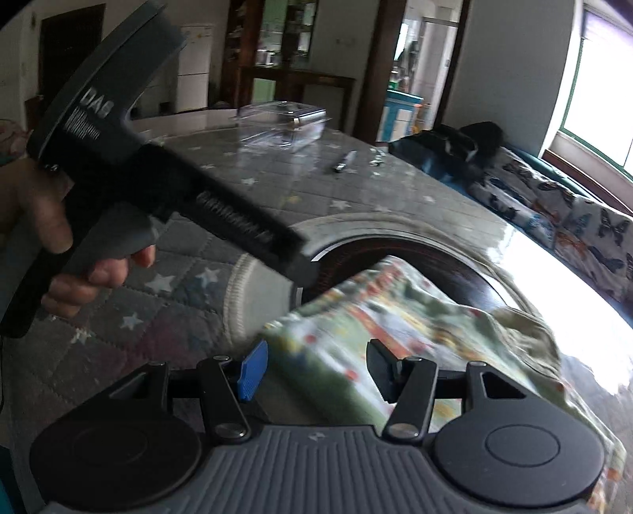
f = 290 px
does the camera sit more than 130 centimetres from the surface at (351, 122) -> yes
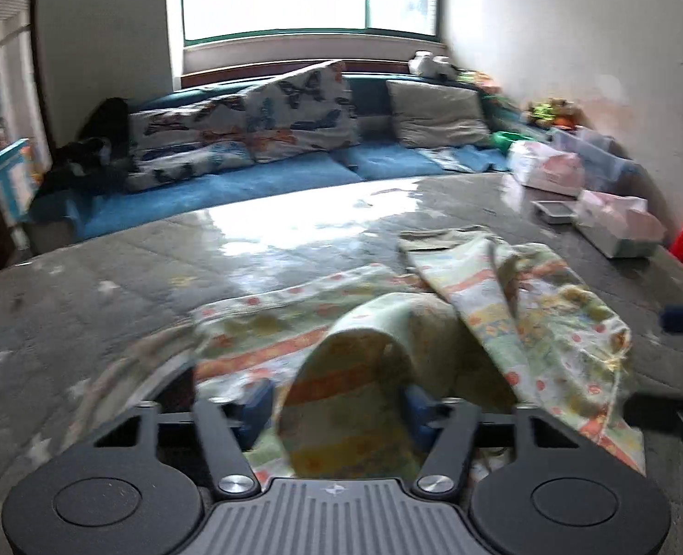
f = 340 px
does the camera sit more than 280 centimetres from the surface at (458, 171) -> no
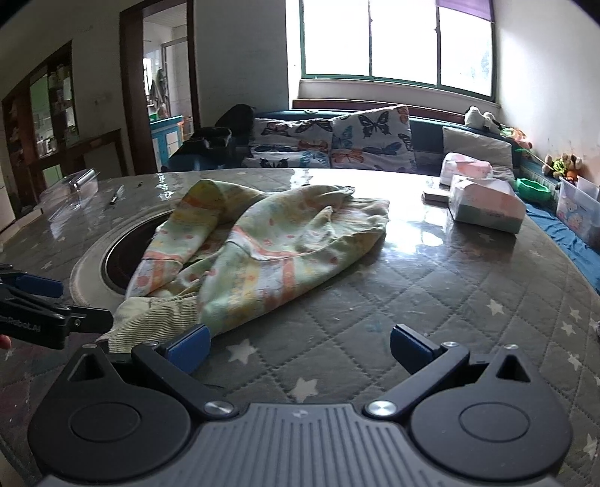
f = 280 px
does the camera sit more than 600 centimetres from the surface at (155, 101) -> no
